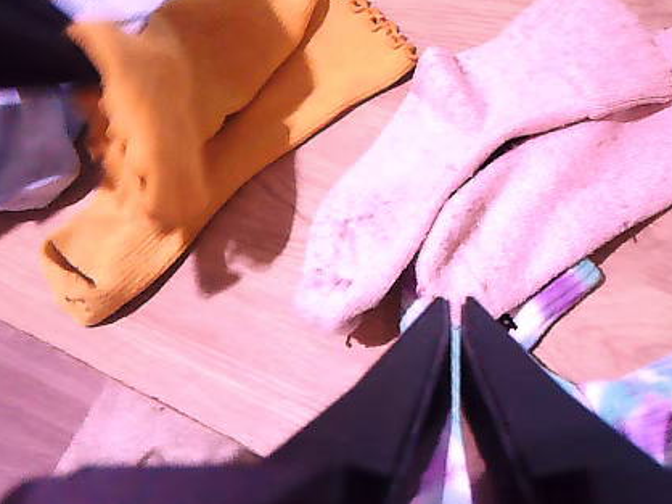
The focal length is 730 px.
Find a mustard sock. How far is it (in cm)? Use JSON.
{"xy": [102, 260], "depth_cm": 33.7}
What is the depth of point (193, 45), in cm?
37.4
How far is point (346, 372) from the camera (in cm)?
32.1
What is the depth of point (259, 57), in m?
0.390
